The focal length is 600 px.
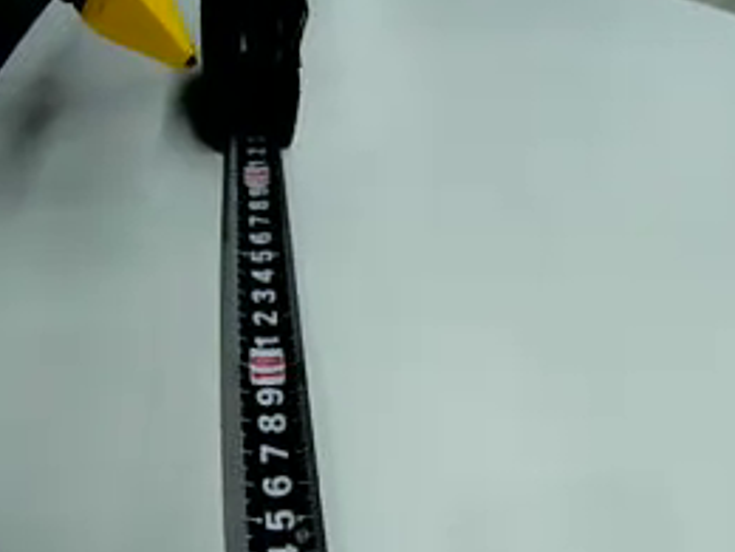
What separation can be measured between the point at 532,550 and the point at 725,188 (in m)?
0.258

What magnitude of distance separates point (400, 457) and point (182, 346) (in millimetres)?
80

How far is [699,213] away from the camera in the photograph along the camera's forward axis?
0.281 metres

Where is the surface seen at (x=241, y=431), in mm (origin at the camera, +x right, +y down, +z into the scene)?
(-34, 42, 157)

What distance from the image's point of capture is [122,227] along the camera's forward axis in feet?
0.754

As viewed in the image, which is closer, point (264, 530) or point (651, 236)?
point (264, 530)

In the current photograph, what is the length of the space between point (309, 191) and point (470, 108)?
11.7cm

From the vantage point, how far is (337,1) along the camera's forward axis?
0.413m

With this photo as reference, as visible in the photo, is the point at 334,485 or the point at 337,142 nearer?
the point at 334,485

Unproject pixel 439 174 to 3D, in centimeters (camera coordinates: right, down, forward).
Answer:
(3.2, -4.7, 26.9)

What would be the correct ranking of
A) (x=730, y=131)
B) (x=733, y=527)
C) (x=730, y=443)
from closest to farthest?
(x=733, y=527)
(x=730, y=443)
(x=730, y=131)

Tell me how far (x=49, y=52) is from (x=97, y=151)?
0.150m

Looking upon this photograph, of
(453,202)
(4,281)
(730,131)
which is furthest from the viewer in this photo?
(730,131)

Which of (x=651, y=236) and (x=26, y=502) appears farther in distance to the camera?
(x=651, y=236)

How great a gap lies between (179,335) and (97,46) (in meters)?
0.261

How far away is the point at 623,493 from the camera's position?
169 mm

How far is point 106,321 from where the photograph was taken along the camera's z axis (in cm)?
19.6

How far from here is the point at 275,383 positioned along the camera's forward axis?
0.552 feet

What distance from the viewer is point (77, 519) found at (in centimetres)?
14.7

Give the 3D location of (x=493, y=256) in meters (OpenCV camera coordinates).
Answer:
(0.050, -0.009, 0.235)

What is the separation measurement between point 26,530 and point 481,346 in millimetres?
159

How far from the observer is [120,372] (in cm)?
18.3

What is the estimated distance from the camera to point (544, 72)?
1.198 ft
